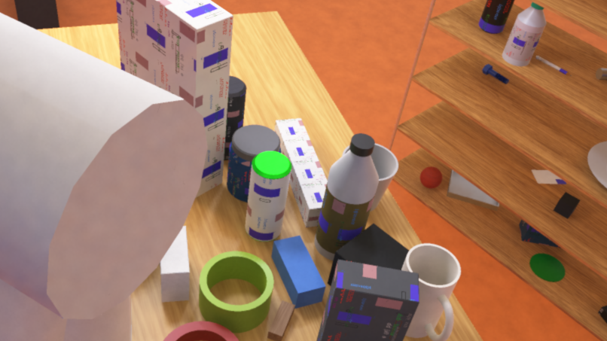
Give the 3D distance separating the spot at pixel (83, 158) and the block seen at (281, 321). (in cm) 61.5 centimeters
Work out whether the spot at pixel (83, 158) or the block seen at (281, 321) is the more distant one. the block seen at (281, 321)
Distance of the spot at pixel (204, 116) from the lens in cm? 88.5 centimeters
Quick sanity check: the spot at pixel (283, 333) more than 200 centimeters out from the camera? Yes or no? no
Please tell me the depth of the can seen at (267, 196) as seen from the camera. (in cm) 86.9 centimeters
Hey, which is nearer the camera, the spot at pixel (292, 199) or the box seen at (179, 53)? the box seen at (179, 53)
